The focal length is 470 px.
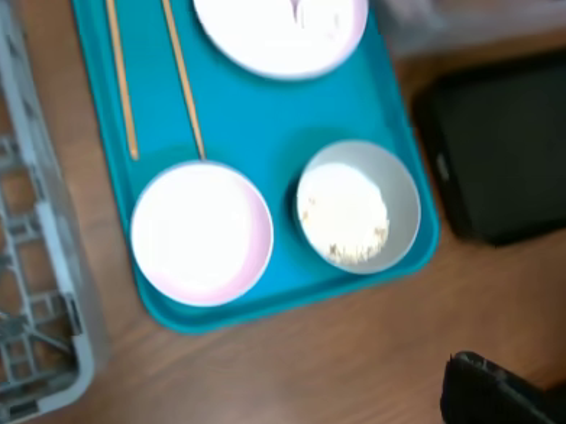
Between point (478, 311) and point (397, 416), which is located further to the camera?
point (478, 311)

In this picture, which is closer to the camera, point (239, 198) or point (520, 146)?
point (239, 198)

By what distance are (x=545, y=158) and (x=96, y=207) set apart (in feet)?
1.601

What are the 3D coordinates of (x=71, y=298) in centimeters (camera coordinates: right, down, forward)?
(-14.5, 6.0, 30.6)

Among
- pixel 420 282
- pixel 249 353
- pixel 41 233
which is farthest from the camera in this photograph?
pixel 420 282

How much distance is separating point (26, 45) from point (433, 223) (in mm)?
434

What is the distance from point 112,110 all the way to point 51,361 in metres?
0.228

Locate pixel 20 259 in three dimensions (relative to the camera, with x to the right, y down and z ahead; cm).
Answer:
(-22.5, 4.1, 37.8)

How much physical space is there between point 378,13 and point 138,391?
1.465 feet

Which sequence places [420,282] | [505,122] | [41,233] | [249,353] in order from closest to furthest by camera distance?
[41,233], [249,353], [420,282], [505,122]

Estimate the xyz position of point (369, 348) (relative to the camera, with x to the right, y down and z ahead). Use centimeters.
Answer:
(8.2, 13.2, 47.2)

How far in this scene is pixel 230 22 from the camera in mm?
471

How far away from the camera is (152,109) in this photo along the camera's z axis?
0.438 meters

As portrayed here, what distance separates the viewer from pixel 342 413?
454 mm

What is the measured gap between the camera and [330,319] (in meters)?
0.465

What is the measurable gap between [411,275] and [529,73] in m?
0.282

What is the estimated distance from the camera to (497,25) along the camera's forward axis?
50.2cm

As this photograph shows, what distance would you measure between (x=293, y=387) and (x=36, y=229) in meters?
0.272

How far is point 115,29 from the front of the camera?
43.1 cm

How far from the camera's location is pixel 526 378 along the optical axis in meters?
0.518

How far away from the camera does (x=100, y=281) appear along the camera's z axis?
40.4 centimetres

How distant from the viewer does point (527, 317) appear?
20.86 inches
